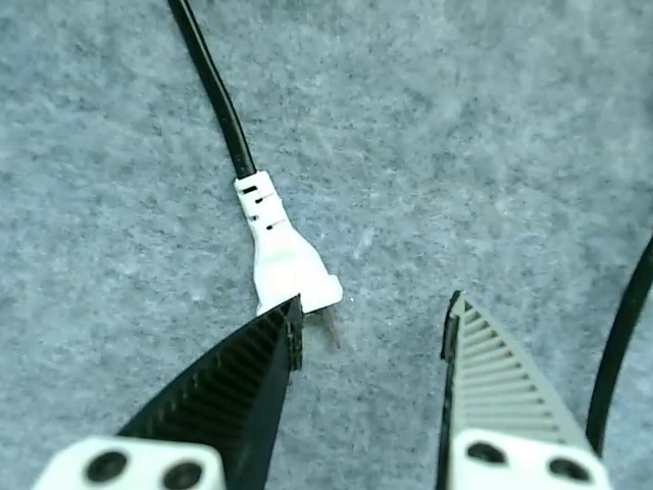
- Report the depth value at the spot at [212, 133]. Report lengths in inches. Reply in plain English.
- The range from the camera to the spot at [212, 133] is 4.8 in.
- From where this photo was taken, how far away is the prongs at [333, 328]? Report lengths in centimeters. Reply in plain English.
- The camera sees the prongs at [333, 328] at a depth of 13.6 cm.
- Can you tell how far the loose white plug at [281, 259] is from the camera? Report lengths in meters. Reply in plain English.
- The loose white plug at [281, 259] is at a depth of 0.127 m.
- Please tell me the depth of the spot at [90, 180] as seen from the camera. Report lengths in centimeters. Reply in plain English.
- The spot at [90, 180] has a depth from the camera of 12.3 cm.
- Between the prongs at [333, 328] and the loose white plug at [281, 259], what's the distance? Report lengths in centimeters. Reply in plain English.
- In the real scene, the prongs at [333, 328] and the loose white plug at [281, 259] are separated by 2.7 cm, point to point.
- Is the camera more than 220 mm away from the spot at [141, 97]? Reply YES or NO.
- NO
